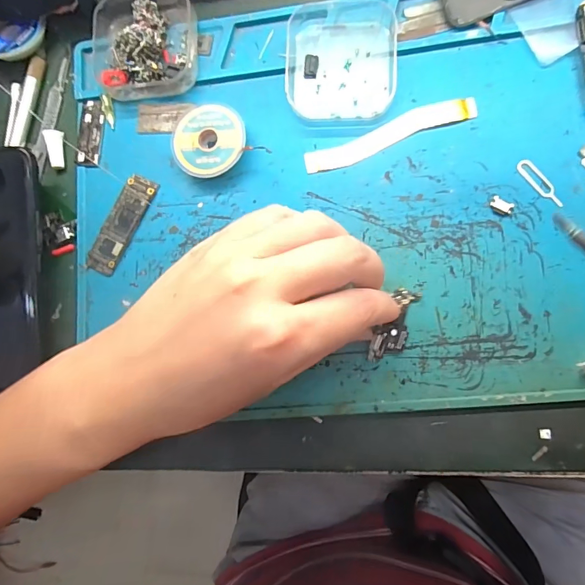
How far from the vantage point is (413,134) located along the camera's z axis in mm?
229

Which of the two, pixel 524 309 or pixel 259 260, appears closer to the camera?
pixel 259 260

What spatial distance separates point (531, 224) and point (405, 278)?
0.244 ft

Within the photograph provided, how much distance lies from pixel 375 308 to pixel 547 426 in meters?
0.12

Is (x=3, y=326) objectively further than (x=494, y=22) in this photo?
Yes

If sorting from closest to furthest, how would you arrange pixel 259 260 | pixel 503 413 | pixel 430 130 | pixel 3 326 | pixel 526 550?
1. pixel 259 260
2. pixel 503 413
3. pixel 430 130
4. pixel 3 326
5. pixel 526 550

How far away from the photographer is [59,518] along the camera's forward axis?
1.04 meters

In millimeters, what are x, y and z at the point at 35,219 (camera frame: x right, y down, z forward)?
(-152, -43, 243)

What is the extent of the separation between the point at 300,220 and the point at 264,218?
0.059 feet

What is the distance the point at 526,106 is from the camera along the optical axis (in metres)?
0.22

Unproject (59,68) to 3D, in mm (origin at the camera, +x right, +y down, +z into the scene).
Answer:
(-156, -151, 276)

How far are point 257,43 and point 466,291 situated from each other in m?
0.20

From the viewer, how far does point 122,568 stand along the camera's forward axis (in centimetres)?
102.5

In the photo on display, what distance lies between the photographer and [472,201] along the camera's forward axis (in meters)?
0.22

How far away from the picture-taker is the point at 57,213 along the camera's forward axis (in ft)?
0.86

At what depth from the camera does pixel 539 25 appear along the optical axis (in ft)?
0.71

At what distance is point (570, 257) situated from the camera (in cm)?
20.5

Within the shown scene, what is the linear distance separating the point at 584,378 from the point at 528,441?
0.04 metres

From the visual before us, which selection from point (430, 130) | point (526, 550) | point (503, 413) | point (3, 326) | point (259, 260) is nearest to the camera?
point (259, 260)

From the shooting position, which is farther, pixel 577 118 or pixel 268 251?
pixel 577 118

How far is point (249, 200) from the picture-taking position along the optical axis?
241 millimetres

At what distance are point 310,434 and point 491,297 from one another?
12.7 centimetres

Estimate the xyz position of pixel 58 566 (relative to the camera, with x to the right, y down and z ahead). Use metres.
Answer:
(-0.603, 0.709, 1.052)
